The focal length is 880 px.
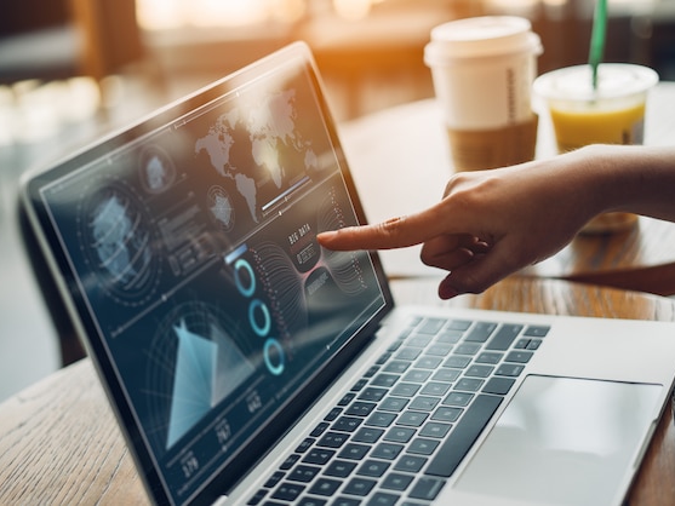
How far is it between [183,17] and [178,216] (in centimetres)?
432

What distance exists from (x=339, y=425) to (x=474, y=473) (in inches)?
5.0

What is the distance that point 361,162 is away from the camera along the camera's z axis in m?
1.36

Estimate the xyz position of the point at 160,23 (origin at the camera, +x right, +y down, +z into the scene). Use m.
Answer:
(-0.96, -1.25, 4.79)

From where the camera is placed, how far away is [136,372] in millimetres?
611

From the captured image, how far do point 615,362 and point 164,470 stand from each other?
0.39m

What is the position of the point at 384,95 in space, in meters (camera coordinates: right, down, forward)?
(0.23, -0.77, 4.30)

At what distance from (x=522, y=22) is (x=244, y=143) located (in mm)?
540

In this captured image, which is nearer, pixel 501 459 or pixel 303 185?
pixel 501 459

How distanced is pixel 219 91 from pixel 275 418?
279 millimetres

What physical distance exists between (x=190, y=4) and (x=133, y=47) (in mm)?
1282

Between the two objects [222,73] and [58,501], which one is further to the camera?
[222,73]

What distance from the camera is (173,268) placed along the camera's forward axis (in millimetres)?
659

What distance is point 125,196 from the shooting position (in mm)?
640

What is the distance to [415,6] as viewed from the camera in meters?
3.79

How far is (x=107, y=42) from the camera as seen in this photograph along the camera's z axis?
11.3 ft

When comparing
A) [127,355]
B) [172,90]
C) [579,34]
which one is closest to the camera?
[127,355]

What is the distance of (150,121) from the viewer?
676 millimetres

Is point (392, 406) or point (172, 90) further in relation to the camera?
point (172, 90)

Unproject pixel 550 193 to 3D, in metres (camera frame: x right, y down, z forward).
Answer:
(0.18, -0.05, 0.74)

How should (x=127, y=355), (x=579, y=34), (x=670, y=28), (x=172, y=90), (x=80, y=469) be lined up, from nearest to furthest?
(x=127, y=355) < (x=80, y=469) < (x=670, y=28) < (x=579, y=34) < (x=172, y=90)

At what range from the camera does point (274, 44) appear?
465 cm

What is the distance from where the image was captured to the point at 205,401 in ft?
2.15
